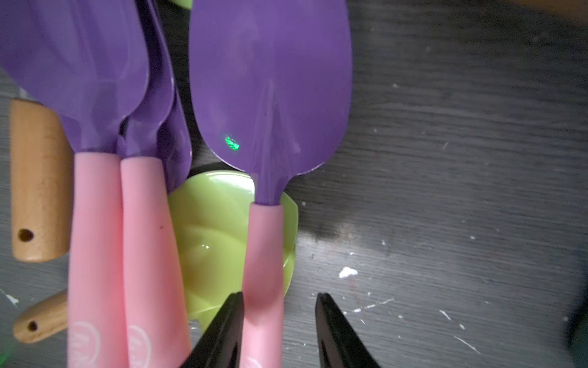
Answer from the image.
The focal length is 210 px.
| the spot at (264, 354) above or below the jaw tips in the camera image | below |
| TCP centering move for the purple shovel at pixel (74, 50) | left 89mm, up 97mm |
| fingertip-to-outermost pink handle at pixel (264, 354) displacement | left 9mm, down 10mm, back 15mm |
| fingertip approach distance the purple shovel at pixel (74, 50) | 37mm |
